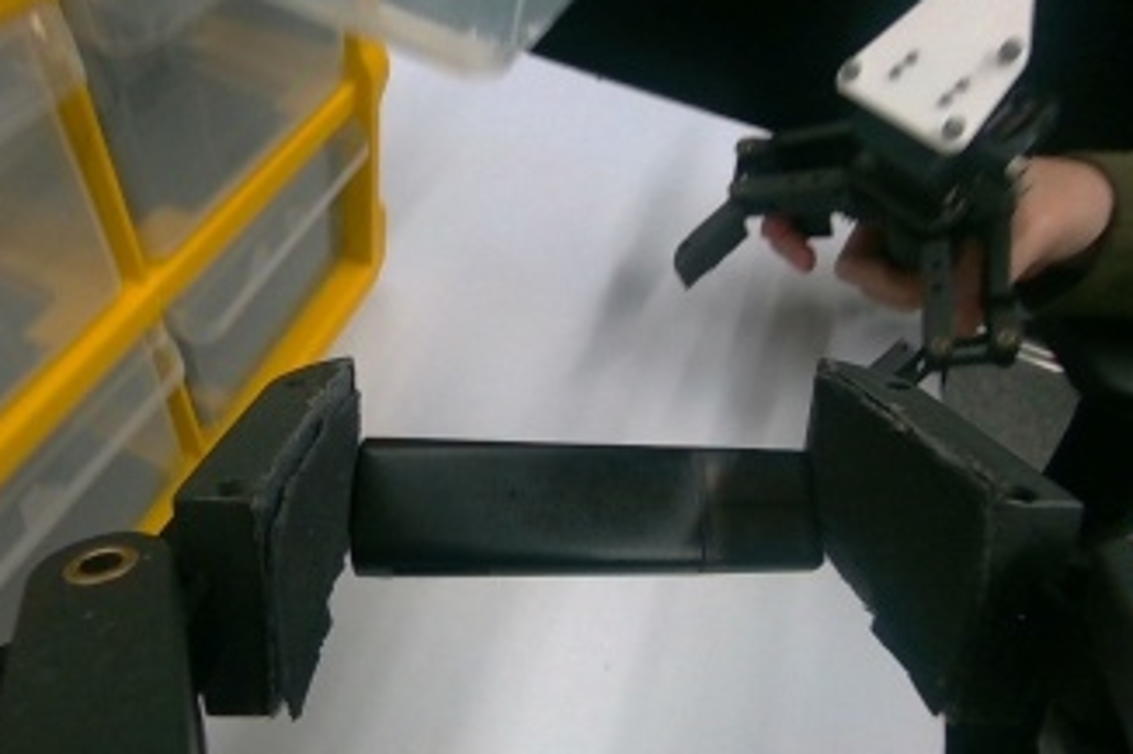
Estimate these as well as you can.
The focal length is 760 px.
Q1. Actual length of the black rectangular bar, please. Answer in centimetres. A rough figure will do.
A1. It's 5 centimeters long.

